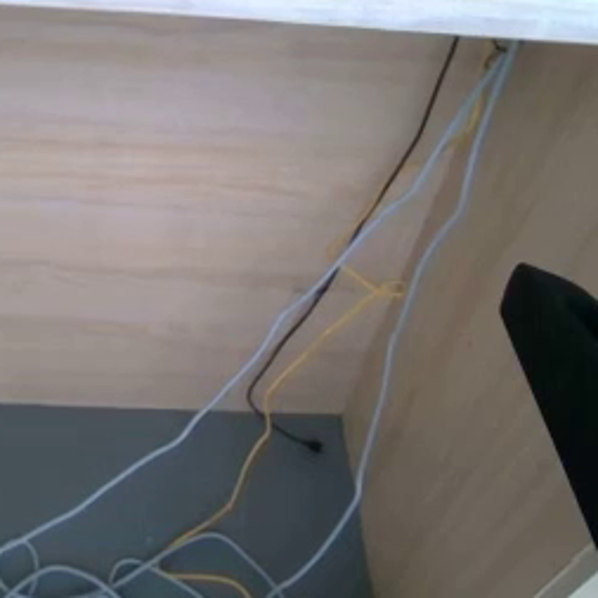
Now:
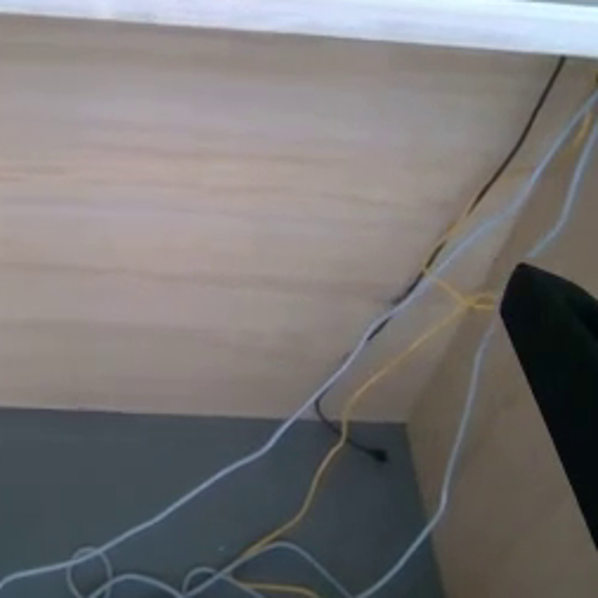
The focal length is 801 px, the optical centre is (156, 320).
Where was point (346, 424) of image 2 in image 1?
[270, 415]
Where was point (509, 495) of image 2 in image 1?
[422, 482]
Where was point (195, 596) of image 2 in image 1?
[120, 587]
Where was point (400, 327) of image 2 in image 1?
[324, 317]
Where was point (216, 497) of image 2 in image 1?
[146, 489]
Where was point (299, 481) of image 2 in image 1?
[230, 472]
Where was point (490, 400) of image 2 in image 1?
[407, 388]
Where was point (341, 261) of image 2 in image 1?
[258, 251]
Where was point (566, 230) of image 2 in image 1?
[463, 216]
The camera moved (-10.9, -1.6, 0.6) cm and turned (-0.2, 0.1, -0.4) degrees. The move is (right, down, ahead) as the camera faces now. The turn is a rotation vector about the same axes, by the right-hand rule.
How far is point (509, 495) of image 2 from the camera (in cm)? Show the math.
Match in image 1: (422, 482)
Lens distortion: small
With the camera's turn undone = (422, 482) rotated by (0.2, -0.1, 0.4) degrees = (419, 481)
Disparity in x = 419 − 509 = -90 px
Pixels from centre = 419 − 156 = 263 px
Depth = (focal length × move right − pixels from centre × move ahead) / disparity = (801 × (-10.9) − 263 × 0.6) / (-90) = (-8730.9 − 157.8) / (-90) = -8888.7 / (-90) = 98.8 cm
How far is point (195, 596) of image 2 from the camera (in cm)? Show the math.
Match in image 1: (120, 587)
Lens distortion: small
With the camera's turn undone = (120, 587) rotated by (0.2, -0.1, 0.4) degrees = (117, 584)
Disparity in x = 117 − 195 = -78 px
Pixels from centre = 117 − 156 = -39 px
Depth = (focal length × move right − pixels from centre × move ahead) / disparity = (801 × (-10.9) − (-39) × 0.6) / (-78) = (-8730.9 − (-23.4)) / (-78) = -8707.5 / (-78) = 111.6 cm
